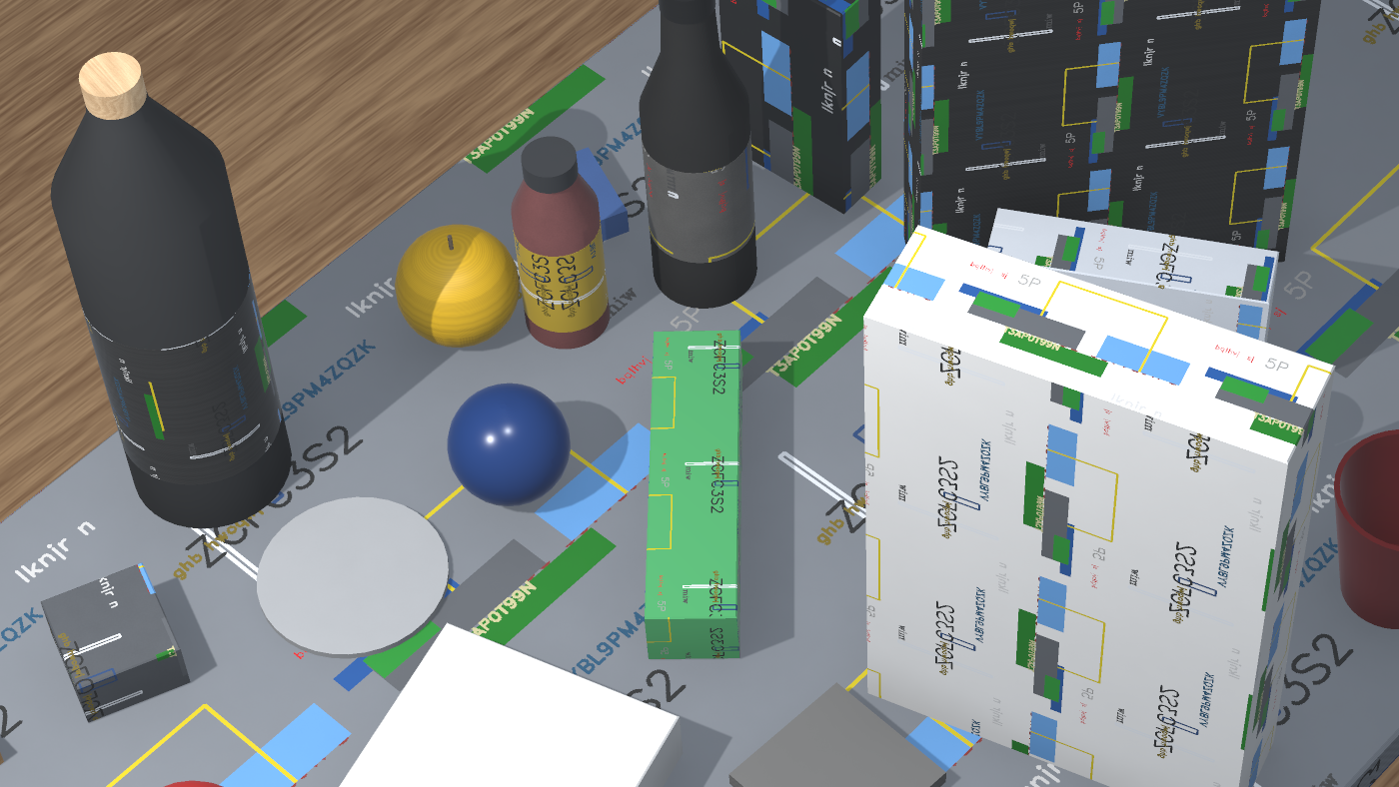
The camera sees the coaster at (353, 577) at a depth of 1.8 meters.
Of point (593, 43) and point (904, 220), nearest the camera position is point (904, 220).
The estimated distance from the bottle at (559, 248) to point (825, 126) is 0.2 meters.
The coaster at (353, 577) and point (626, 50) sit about 0.4 meters from each other.
